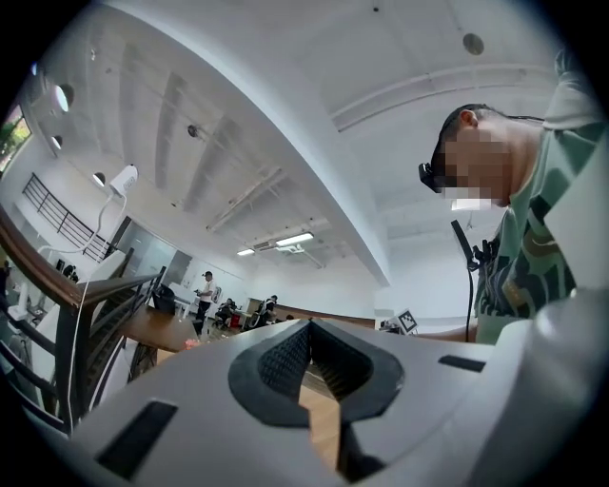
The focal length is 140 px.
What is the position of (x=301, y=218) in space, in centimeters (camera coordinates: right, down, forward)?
(-12.9, -69.2, 362.1)

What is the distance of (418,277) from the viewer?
258.3 centimetres

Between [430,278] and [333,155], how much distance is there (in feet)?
9.850

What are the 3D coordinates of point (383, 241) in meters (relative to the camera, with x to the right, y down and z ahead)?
(1.574, -0.087, 2.714)

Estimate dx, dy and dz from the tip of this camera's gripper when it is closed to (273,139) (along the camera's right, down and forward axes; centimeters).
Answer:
(-22.7, -76.6, 71.6)

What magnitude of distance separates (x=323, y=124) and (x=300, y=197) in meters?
1.729

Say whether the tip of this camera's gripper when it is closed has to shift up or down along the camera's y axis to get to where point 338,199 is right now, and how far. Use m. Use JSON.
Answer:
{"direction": "up", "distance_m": 0.471}

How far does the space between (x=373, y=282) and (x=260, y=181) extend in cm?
345.3

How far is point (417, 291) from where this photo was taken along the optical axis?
8.125 feet

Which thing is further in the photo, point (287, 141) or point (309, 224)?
point (309, 224)

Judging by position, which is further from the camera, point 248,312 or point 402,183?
point 248,312

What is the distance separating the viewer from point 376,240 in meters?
2.193

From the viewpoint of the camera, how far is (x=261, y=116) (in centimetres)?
69.4

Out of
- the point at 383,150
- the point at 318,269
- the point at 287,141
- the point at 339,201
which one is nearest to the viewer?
the point at 287,141

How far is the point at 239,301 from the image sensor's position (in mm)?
5921

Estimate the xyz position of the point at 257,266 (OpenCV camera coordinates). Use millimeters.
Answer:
(-2408, 1060, 6858)

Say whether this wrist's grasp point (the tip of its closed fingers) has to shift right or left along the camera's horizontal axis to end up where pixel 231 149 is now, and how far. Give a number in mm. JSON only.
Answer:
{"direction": "left", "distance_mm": 1491}

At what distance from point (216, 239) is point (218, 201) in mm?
2474

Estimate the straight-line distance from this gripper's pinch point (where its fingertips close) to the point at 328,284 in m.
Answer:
4.123

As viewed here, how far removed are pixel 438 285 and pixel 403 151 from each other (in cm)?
259.4

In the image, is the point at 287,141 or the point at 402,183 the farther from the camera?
the point at 402,183

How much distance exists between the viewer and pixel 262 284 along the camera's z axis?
595.8 cm

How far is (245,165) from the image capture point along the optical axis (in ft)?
8.554

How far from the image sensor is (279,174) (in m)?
2.512

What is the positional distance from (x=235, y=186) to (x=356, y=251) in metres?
3.149

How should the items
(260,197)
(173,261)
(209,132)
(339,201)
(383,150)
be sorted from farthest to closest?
(173,261) → (260,197) → (209,132) → (383,150) → (339,201)

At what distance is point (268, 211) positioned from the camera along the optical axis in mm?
3666
